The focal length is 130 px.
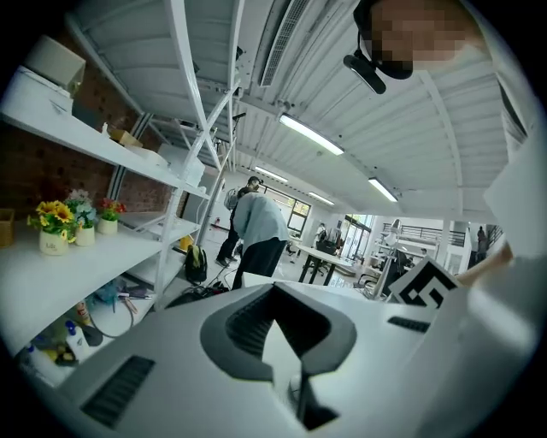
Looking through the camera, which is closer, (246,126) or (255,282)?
(255,282)

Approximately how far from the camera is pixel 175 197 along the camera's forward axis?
2.305 feet

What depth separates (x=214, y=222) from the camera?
169.55 inches

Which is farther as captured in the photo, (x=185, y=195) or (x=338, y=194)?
(x=338, y=194)

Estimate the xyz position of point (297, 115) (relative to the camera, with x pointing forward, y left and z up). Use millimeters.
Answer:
(1898, -421, 1829)

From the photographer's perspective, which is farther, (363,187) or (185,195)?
(363,187)

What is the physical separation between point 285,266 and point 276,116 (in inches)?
130.90

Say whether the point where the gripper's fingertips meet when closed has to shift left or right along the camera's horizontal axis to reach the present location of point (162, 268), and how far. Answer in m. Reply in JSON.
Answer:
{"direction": "left", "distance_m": 0.791}

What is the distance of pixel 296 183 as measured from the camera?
4370 millimetres

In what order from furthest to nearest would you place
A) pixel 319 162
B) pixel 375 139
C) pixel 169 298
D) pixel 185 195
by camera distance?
pixel 319 162
pixel 185 195
pixel 375 139
pixel 169 298

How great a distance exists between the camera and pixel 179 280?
118.6 cm

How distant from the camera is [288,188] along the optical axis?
4613 millimetres

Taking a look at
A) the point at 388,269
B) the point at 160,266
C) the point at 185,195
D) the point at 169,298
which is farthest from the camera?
the point at 185,195

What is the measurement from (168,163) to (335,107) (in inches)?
88.72

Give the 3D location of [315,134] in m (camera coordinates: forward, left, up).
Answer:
(1.786, -0.679, 1.335)

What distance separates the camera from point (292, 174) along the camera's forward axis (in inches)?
156.73

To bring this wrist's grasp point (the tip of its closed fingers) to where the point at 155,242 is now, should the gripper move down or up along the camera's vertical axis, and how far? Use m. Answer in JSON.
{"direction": "down", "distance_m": 0.098}

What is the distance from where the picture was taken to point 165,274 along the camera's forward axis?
943mm

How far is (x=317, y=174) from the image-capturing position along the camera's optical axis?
3.832 m

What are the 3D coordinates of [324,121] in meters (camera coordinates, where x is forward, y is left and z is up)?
(1.825, -0.883, 1.683)

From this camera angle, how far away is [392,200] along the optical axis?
268.9cm

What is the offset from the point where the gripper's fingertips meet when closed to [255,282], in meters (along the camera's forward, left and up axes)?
(0.295, 0.066, -0.163)

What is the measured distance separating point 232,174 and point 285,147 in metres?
2.315

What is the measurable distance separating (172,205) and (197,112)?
0.570 m

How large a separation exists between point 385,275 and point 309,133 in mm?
2106

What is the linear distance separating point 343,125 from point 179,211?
3.373 m

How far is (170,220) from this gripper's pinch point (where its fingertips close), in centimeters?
90.1
